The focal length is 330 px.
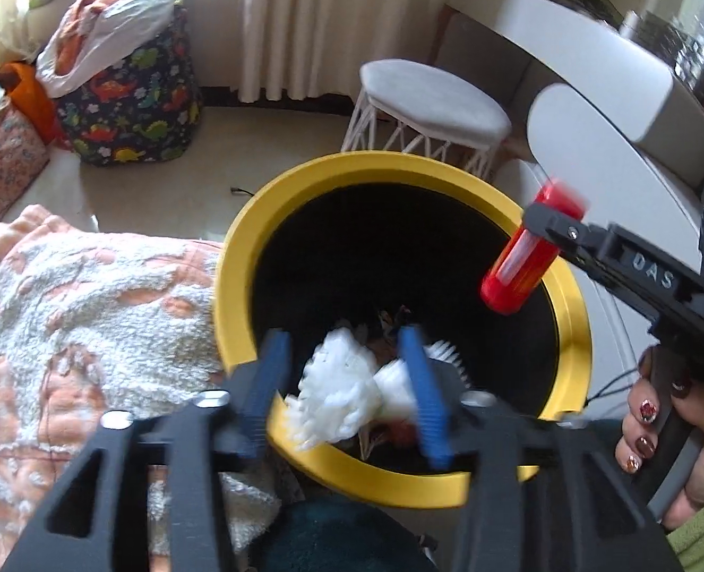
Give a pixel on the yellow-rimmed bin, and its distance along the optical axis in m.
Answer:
(234,262), 0.184 m

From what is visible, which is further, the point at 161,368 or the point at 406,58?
the point at 406,58

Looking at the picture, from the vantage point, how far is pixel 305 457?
132mm

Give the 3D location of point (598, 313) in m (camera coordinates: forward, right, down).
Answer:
(0.402, 0.382, 0.051)

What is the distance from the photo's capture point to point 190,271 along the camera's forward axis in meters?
0.217

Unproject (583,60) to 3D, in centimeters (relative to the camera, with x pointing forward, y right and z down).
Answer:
(35.6, 41.3, -37.8)

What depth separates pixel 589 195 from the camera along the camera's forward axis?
41.7cm

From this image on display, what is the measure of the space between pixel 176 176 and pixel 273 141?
1.213ft

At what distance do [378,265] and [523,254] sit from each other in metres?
0.192

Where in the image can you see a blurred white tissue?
(335, 390)

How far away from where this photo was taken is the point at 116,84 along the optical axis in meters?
0.588

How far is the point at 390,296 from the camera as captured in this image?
1.324 feet

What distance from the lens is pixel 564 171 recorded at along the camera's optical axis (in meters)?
0.469

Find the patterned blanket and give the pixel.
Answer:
(49,305)

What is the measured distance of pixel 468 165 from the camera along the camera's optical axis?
2.006 feet

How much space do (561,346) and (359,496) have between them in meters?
0.184

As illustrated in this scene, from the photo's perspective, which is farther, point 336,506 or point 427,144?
point 427,144

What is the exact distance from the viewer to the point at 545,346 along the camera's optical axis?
0.756 feet

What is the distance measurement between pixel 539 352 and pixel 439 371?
190 millimetres
